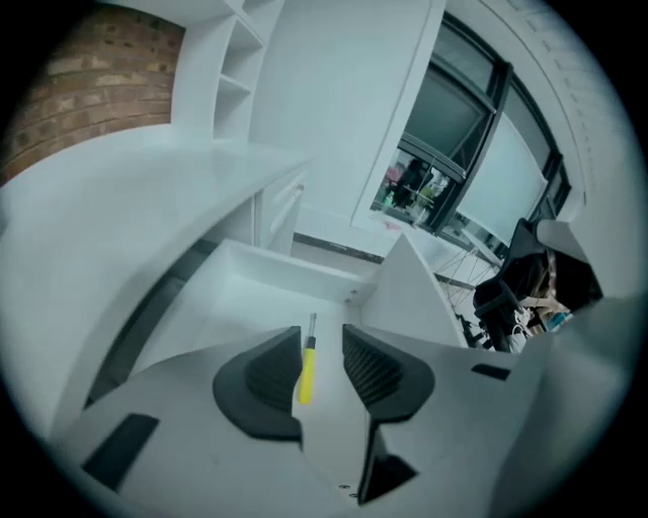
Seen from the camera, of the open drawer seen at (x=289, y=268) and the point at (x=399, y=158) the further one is the point at (x=399, y=158).
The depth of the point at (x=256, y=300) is 10.5 inches.
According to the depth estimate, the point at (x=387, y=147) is 33.2 inches from the camera.
